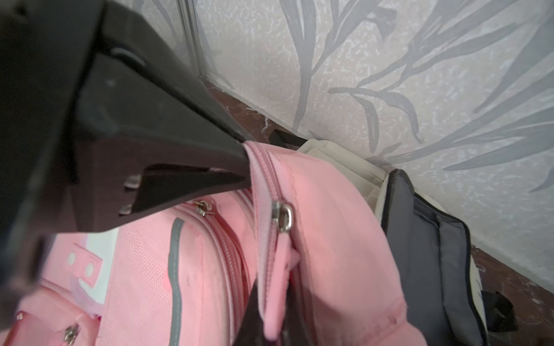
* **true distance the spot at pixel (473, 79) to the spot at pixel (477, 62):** 0.9 in.
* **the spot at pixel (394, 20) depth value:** 12.2 in.
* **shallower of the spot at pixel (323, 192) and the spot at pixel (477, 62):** The spot at pixel (323, 192).
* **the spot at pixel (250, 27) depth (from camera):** 18.5 in.
